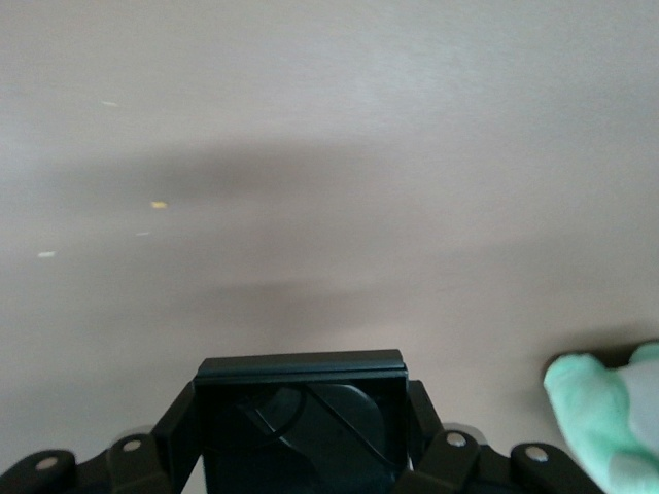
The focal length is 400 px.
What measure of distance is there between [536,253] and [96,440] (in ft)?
1.124

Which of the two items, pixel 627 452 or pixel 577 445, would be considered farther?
pixel 577 445

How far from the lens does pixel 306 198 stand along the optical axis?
0.810ft

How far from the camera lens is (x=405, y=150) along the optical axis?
0.241 metres

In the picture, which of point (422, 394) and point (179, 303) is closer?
point (422, 394)

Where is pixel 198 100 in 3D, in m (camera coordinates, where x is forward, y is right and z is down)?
(0.228, -0.077, -0.085)

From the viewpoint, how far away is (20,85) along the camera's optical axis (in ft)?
0.728

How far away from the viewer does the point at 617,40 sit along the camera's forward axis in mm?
227

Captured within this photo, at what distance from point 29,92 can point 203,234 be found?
4.84 inches

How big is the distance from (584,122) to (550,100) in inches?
1.04

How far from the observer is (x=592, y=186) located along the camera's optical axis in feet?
0.824

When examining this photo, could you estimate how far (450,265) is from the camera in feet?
0.864

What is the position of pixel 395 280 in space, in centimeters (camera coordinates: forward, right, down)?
(26.5, 4.2, 2.1)

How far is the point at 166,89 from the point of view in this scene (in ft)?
0.740

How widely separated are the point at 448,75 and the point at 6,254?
293mm

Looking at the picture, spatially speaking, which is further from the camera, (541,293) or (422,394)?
(541,293)

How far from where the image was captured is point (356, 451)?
13.6 cm

